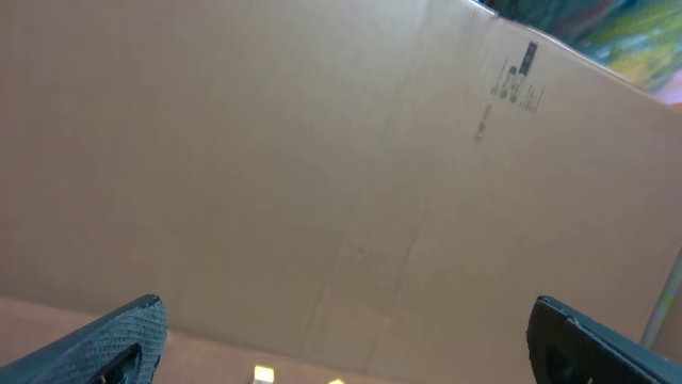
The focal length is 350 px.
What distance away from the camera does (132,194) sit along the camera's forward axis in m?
0.573

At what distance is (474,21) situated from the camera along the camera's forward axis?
2.137ft

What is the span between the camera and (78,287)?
1.886 ft

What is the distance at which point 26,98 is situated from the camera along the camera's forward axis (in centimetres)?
52.5

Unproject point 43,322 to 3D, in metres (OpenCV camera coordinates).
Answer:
(-0.455, 0.197, 0.521)

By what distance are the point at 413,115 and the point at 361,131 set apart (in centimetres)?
10.6

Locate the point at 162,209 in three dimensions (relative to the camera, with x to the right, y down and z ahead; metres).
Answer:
(-0.305, 0.028, 0.584)

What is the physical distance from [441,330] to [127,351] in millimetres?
746

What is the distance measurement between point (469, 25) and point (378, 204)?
0.380 m

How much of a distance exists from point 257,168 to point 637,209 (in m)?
0.852

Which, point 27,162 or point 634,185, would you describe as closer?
point 27,162

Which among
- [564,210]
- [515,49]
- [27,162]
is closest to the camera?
[27,162]

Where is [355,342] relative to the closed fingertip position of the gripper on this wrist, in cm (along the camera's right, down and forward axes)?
(2.7, 26.5, 59.2)

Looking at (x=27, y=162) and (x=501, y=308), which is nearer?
(x=27, y=162)

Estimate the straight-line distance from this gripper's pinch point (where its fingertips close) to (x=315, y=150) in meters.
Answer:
0.540

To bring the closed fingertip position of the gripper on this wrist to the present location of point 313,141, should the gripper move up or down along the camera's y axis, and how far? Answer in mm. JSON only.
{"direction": "up", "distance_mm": 125}

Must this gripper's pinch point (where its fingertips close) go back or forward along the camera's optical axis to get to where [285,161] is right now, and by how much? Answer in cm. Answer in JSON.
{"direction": "forward", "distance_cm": 51.8}

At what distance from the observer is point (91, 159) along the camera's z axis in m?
0.554

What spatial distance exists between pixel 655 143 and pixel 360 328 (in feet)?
2.541

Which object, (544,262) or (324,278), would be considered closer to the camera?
(324,278)

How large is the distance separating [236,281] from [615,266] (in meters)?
0.849

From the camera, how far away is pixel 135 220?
57.9 centimetres

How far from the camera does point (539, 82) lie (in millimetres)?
696

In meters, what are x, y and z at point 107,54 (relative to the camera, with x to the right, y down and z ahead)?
(-0.369, -0.216, 0.537)

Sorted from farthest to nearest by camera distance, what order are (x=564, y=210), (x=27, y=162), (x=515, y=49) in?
(x=564, y=210) → (x=515, y=49) → (x=27, y=162)

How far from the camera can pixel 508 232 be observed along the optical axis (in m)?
0.729

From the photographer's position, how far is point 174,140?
0.573 m
